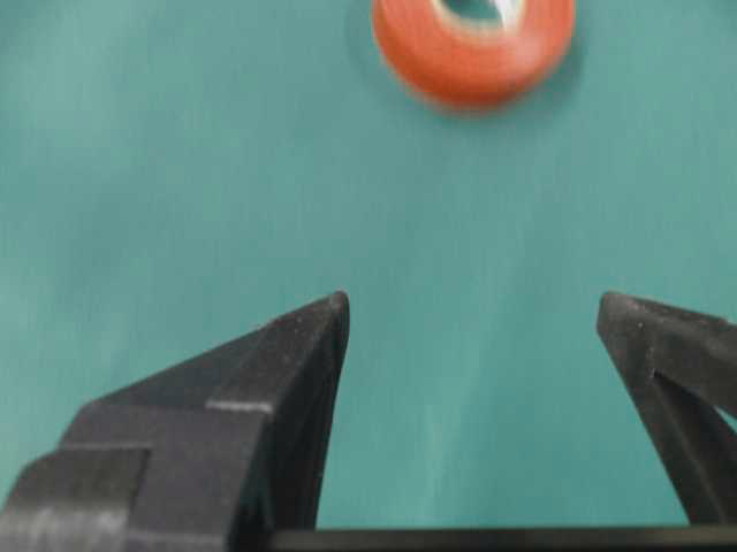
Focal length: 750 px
> is the surface at column 693, row 137 more distant from the lens than the surface at column 413, row 362
Reply YES or NO.
YES
> Tell me the distance from the viewpoint to the orange tape at pixel column 472, row 39. Report lengths in mm.
267 mm
> Give me the direct distance from the surface at column 380, row 334 to the orange tape at pixel column 472, row 39. Report lengths in mm.
110 mm
> depth of the surface at column 261, row 167
Report lengths in mm.
267 mm
> Q: distance between the surface at column 261, row 167 and the surface at column 413, row 362? Report lengths in mm.
88 mm
> Guess how far the surface at column 455, row 119 is from the lens. Report lengths in mm.
283 mm
